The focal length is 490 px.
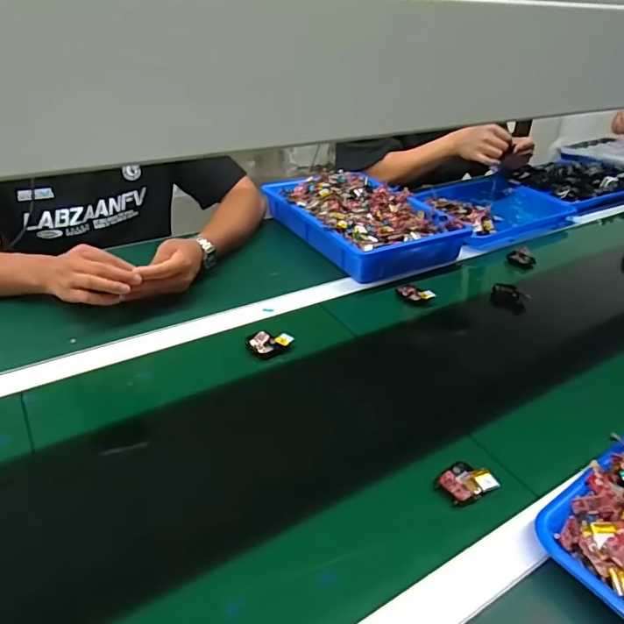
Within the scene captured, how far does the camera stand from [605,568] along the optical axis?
1.285 ft

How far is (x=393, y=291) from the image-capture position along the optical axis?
0.788 meters

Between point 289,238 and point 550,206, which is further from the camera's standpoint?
point 550,206

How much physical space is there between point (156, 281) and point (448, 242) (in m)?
0.493

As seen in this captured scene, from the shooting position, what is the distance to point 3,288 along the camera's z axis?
2.277 feet

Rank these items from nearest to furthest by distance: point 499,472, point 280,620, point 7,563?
1. point 280,620
2. point 499,472
3. point 7,563

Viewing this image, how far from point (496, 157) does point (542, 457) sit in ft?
2.370

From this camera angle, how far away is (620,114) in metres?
1.503

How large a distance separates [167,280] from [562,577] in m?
0.564

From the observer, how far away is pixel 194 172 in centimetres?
96.7

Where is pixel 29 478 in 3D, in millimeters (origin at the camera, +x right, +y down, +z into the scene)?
(-440, 258, 767)

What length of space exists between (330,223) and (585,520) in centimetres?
57.8

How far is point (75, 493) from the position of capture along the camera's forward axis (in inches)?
31.44

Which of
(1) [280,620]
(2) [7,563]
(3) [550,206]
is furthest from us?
(3) [550,206]

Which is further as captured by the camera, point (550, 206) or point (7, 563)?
point (550, 206)

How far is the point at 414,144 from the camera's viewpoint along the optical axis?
1240 millimetres

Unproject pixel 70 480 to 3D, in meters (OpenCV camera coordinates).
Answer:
(-0.391, 0.274, 0.799)

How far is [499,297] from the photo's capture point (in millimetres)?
779

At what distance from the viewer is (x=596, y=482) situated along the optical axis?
0.452 m

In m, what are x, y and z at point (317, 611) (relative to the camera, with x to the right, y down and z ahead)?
(0.005, 0.241, 0.397)

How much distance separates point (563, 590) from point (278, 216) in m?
0.778

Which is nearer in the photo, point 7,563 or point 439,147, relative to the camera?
point 7,563

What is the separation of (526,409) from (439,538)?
185 mm
